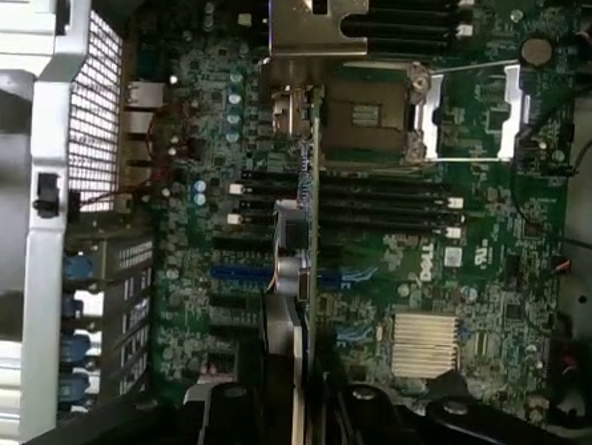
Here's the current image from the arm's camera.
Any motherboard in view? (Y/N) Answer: Y
